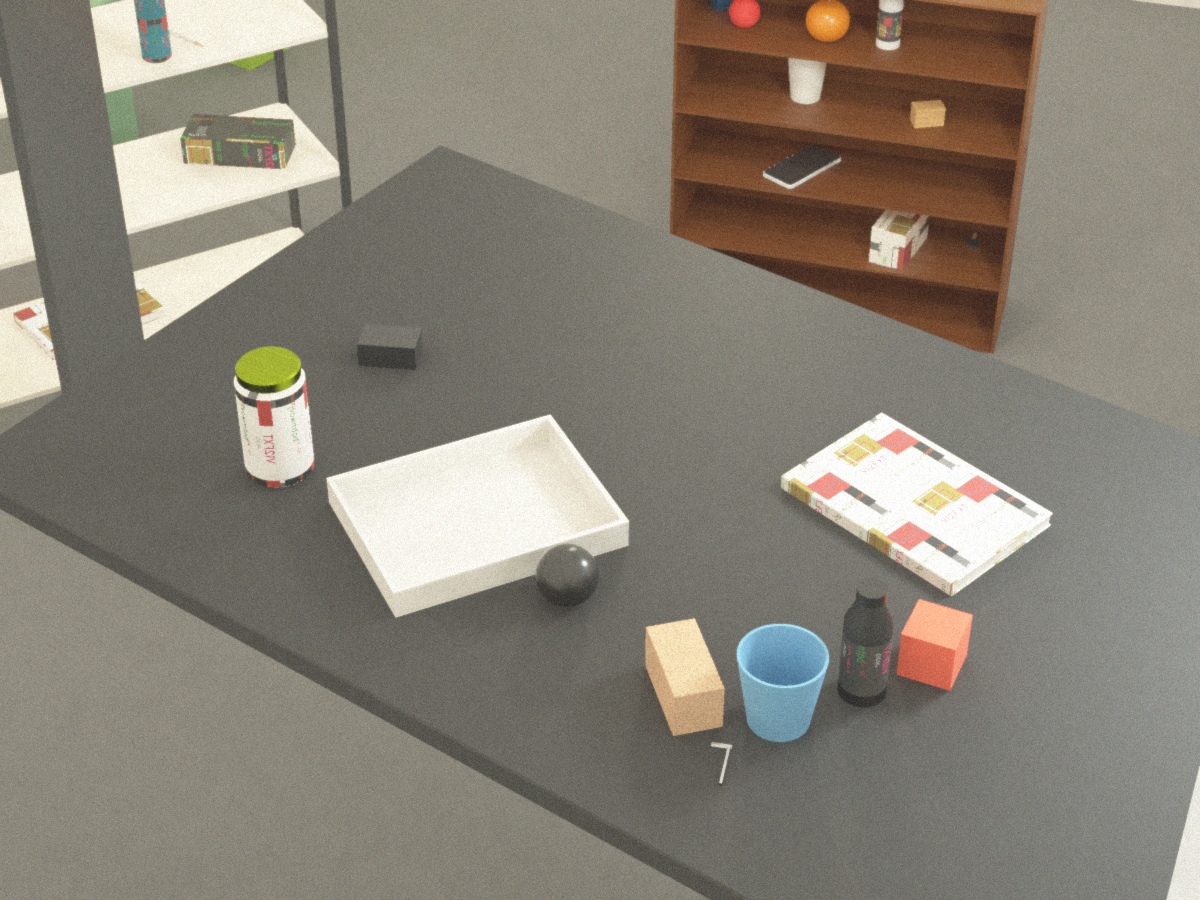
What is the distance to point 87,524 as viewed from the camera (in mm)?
2391

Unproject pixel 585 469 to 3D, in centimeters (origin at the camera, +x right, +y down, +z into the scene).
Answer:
(-1.6, 2.2, 241.0)

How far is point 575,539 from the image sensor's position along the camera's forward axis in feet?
7.616

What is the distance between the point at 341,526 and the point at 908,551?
2.033 feet

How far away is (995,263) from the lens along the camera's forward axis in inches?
162.50

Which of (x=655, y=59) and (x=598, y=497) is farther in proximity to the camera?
(x=655, y=59)

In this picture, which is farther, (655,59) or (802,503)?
(655,59)

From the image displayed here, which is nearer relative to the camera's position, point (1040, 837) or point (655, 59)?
point (1040, 837)

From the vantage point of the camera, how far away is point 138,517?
2400 mm

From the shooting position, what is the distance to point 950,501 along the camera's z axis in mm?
2393

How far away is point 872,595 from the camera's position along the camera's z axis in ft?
6.869

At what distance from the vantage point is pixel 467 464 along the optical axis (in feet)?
8.097

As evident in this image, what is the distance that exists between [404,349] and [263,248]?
1.902 m

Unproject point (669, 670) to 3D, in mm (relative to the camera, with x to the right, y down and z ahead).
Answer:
(68, 217, 2132)

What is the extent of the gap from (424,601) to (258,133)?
202.5 cm

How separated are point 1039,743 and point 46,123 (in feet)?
6.828

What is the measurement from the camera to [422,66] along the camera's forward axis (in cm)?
504.5
